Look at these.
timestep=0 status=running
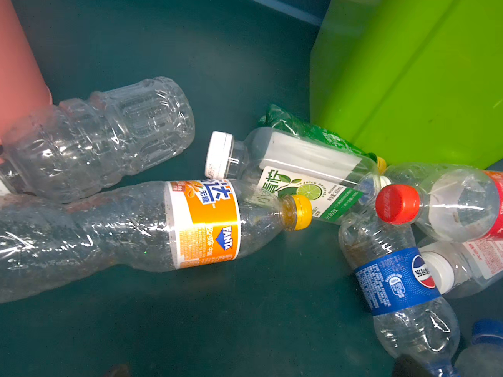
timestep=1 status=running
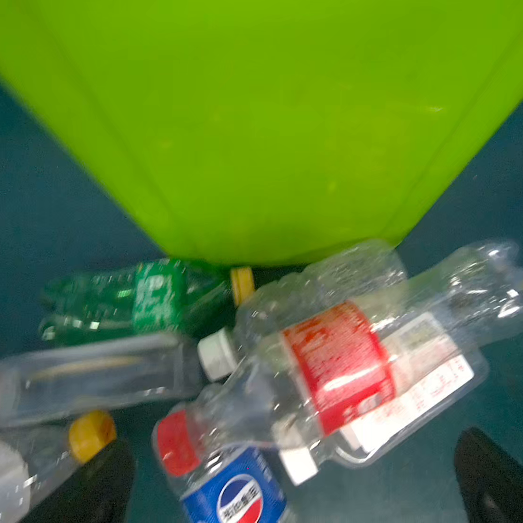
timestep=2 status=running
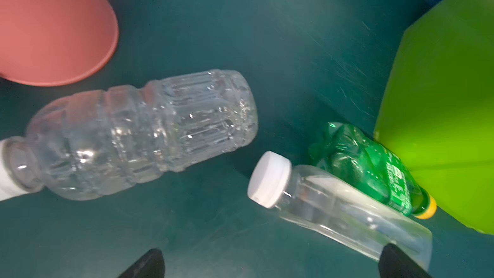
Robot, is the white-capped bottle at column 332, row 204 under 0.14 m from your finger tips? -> Yes
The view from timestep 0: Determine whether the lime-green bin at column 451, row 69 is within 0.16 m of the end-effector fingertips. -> No
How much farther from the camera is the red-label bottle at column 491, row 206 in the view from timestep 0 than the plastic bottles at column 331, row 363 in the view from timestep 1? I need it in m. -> 0.033 m
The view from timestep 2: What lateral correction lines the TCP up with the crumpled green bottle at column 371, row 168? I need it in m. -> 0.094 m to the right
